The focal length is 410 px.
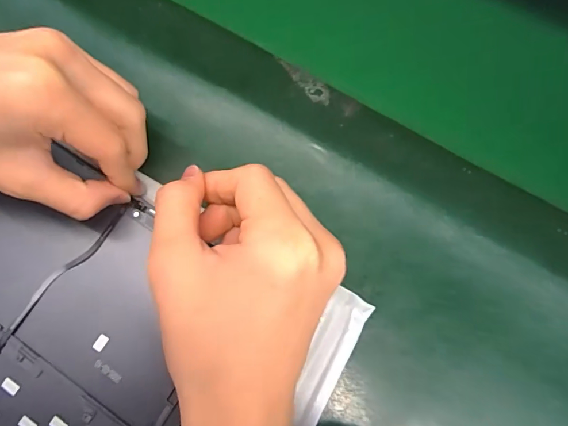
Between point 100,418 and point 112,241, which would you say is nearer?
point 100,418

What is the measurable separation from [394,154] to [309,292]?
0.426 ft

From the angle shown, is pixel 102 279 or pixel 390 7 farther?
pixel 390 7

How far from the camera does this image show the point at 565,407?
230mm

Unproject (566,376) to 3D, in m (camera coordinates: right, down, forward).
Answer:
(0.148, 0.087, 0.233)

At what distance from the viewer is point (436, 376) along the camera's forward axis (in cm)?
23.0

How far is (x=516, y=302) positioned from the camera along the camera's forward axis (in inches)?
9.40

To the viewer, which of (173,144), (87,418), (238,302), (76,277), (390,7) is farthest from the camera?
(390,7)

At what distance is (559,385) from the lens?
0.763 ft

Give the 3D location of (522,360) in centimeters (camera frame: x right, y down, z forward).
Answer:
(12.7, 7.9, 23.4)

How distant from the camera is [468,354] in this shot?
0.23 metres

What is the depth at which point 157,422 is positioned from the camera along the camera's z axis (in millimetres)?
211

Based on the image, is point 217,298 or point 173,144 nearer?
point 217,298

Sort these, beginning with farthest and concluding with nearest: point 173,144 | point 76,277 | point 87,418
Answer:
point 173,144
point 76,277
point 87,418

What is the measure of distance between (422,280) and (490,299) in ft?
0.12

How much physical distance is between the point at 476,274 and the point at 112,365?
209 mm

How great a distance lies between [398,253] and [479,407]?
0.289 feet

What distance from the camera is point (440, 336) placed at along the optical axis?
235 mm

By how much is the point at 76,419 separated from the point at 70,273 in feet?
0.26

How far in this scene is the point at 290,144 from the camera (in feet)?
0.85

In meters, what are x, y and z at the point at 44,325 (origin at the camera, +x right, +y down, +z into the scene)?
(-0.136, 0.064, 0.220)

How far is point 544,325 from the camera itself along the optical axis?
0.24 metres
